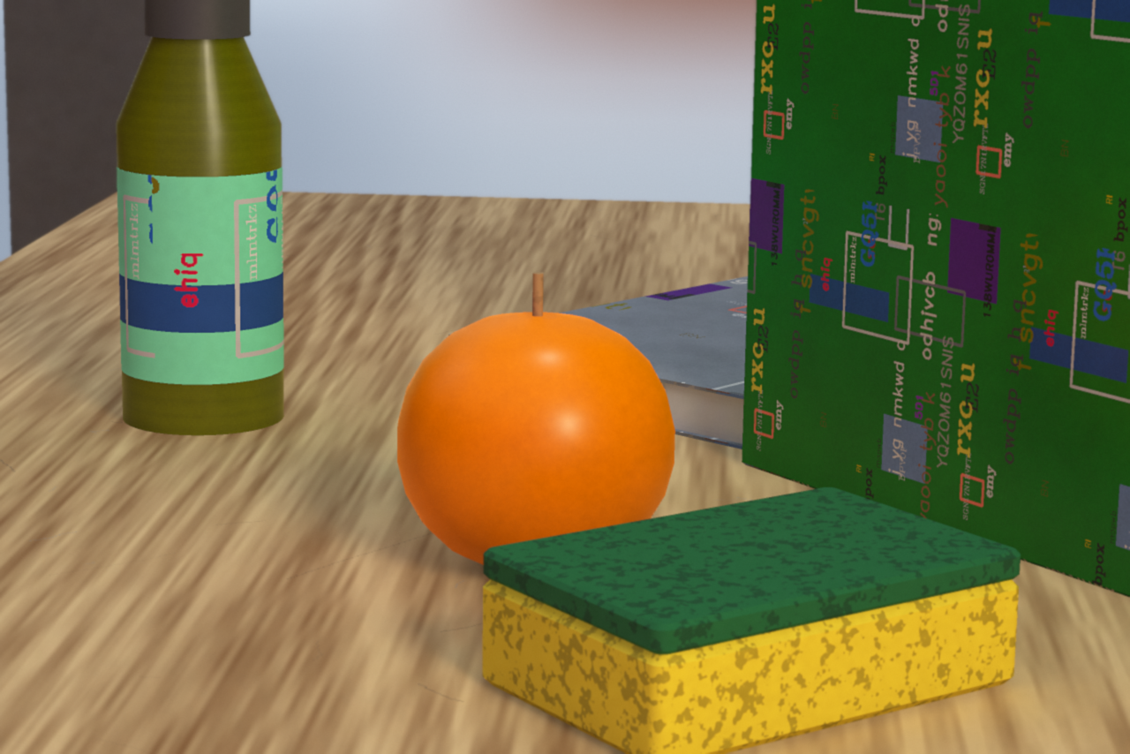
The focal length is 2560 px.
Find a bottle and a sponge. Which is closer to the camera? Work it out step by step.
Bottle: at (199, 228), depth ≈ 72.0 cm
Sponge: at (748, 621), depth ≈ 48.6 cm
Depths: 48.6 < 72.0
Answer: sponge
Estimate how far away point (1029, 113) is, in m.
0.60
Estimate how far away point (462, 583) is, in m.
0.60
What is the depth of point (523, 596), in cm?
51.4
